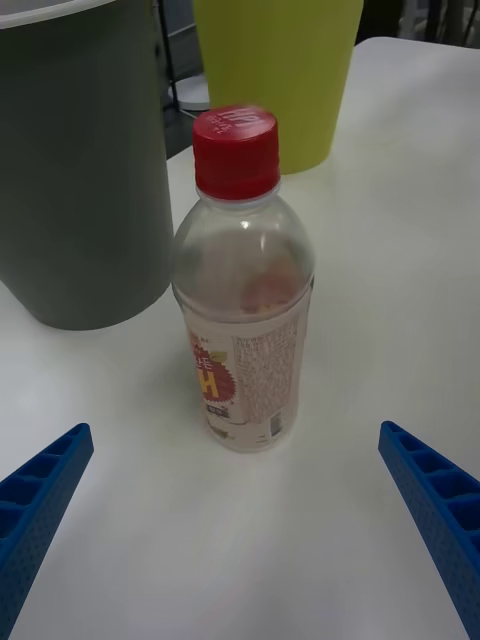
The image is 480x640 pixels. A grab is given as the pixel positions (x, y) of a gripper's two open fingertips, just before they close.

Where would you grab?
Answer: [[177, 206], [299, 213]]

